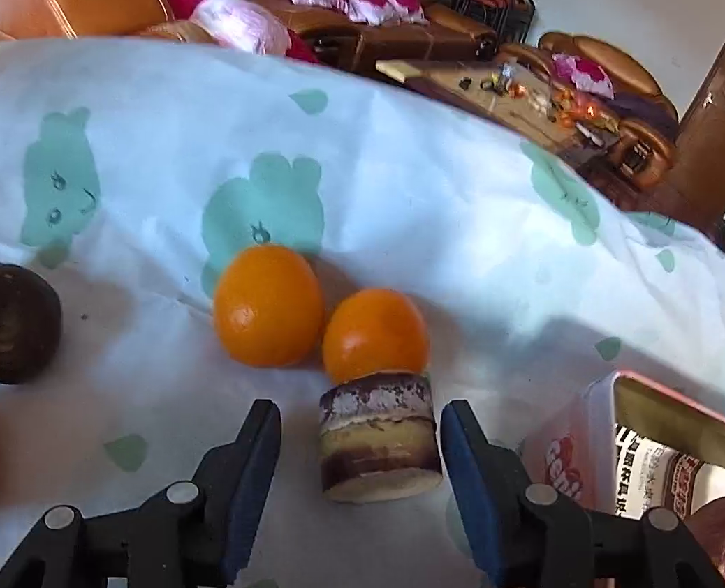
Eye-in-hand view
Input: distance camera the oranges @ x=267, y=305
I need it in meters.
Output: 0.127 meters.
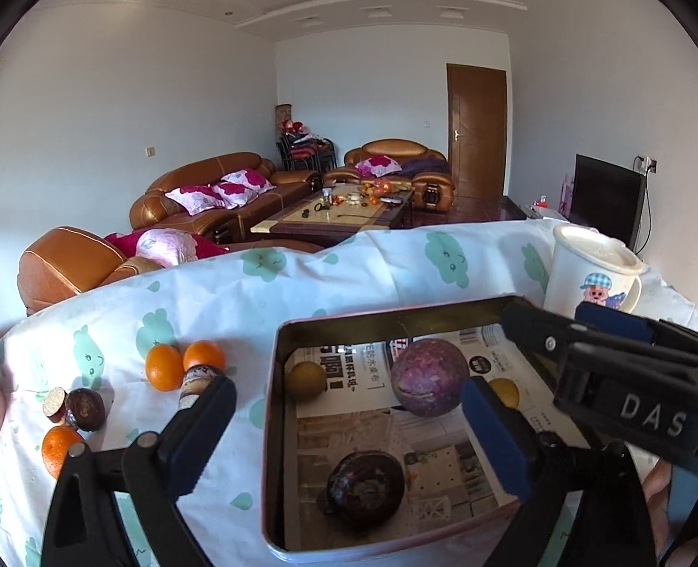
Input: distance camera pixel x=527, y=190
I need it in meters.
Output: 3.030 meters.
